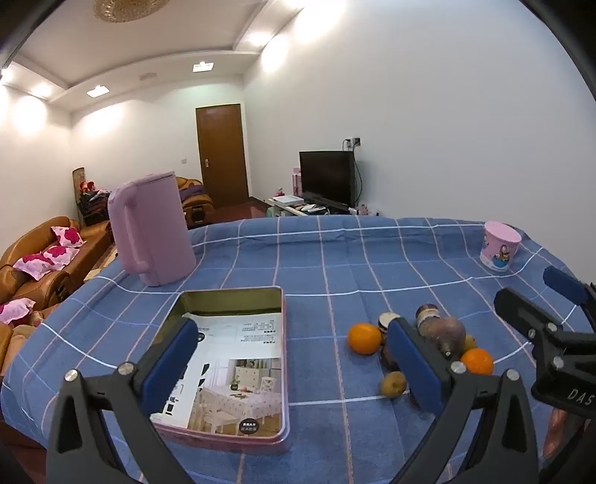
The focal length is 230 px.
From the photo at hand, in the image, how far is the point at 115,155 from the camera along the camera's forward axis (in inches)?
114.12

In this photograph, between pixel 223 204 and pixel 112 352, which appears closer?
pixel 112 352

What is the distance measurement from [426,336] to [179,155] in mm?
4408

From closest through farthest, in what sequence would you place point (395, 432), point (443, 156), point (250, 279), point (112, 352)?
point (395, 432), point (112, 352), point (250, 279), point (443, 156)

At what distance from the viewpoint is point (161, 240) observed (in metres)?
0.38

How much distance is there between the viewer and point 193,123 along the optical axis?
3.44 metres

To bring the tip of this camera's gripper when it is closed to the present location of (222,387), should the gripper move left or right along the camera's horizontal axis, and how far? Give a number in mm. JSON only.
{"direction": "left", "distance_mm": 72}

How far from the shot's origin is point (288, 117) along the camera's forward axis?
7.960 ft

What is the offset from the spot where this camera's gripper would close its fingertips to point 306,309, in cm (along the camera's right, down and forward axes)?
(2.1, 4.4, 19.0)

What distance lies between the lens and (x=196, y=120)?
3.43m

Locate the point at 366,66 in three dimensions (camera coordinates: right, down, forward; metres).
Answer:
(0.556, -1.404, 1.193)

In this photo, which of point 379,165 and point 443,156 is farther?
point 379,165

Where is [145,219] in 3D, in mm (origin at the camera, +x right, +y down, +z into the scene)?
(-264, -64, 348)

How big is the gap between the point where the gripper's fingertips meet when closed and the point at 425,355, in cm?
7.9

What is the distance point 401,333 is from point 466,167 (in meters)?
1.28

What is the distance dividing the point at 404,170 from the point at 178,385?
1.55 meters

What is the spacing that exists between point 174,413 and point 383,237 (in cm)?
47.4

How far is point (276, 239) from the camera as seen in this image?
0.48 metres

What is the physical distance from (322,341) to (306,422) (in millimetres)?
108

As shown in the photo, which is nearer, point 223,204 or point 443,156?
point 443,156

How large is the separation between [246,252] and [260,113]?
11.545 feet

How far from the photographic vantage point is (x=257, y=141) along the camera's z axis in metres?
3.57

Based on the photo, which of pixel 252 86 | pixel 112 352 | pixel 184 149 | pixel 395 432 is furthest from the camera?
pixel 184 149

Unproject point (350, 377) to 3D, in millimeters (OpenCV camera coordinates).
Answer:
(62, 129, 209)

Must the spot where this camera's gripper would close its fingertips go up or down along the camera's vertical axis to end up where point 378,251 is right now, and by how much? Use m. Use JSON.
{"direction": "up", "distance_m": 0.041}

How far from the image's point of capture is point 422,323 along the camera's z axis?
0.24 metres

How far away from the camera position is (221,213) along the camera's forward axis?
388.5cm
